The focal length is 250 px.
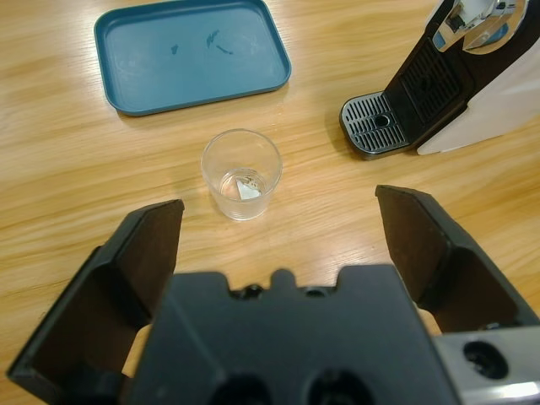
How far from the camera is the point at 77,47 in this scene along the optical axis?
12.70 inches

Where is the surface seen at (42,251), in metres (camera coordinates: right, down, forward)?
(-0.245, 0.035, 0.259)

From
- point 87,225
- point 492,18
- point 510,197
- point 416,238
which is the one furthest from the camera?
point 510,197

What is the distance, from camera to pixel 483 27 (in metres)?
0.189

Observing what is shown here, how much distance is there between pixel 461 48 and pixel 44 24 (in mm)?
511

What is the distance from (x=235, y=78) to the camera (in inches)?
13.36

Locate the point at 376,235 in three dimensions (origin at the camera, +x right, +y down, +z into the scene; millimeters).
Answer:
(126, 21, 312)

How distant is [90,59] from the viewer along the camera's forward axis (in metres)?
0.321

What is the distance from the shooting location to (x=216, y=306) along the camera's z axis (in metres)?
0.051

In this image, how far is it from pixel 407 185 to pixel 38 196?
0.444 meters

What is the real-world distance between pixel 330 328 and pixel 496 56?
0.274 meters

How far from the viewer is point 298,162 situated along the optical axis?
0.324 meters

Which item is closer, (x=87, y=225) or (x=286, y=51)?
(x=87, y=225)

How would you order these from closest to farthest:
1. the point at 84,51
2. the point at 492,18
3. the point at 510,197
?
the point at 492,18 < the point at 84,51 < the point at 510,197

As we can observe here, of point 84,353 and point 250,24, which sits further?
point 250,24

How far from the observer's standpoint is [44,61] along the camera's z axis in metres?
0.312

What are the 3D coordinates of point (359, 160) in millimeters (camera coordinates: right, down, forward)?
(112, -78, 335)

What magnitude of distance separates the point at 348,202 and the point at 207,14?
337 millimetres

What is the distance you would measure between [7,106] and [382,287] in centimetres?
45.0

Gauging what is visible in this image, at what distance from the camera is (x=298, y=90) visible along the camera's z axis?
1.152 feet

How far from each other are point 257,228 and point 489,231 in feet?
1.023

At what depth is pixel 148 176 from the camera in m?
0.293

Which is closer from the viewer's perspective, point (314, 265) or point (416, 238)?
point (416, 238)
